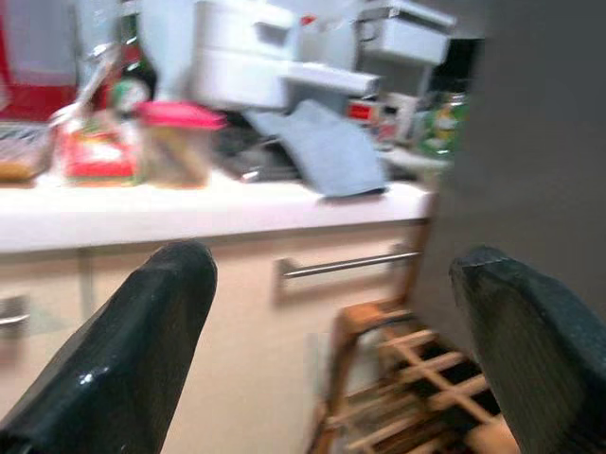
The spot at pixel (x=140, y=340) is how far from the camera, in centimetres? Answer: 6.1 centimetres.
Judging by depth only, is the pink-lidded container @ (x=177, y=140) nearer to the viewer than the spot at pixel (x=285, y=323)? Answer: Yes.
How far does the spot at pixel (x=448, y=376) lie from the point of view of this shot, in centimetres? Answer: 43.8 centimetres.
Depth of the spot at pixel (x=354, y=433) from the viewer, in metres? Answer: 0.572 metres.
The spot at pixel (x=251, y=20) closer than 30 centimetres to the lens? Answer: No.
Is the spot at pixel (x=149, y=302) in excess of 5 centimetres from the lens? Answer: Yes.
